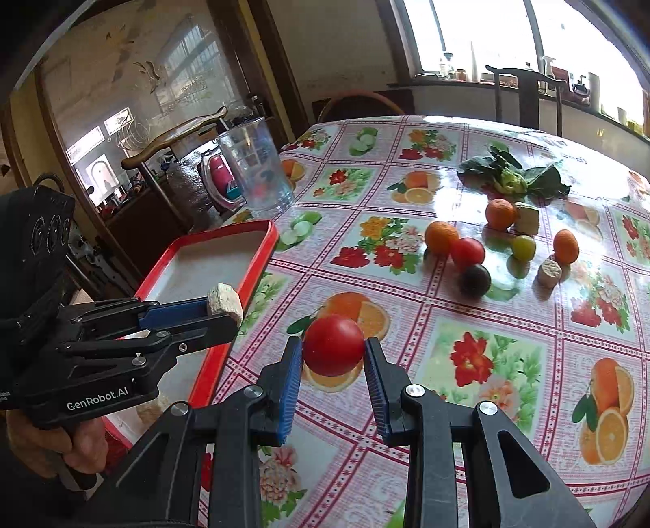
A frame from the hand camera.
[INFO] point (341, 324) distance from lens: 11.8 centimeters
[INFO] point (141, 223) to point (296, 269) depth separation: 65.5 centimeters
[INFO] point (518, 200) distance from point (352, 450): 33.8 centimeters
[INFO] farther from lens, point (352, 450) or point (264, 261): point (264, 261)
[INFO] point (353, 242) z-depth: 27.8 centimeters
[INFO] range to point (518, 200): 25.1 centimeters
[INFO] measured distance point (141, 223) to point (296, 269): 112.9 centimeters
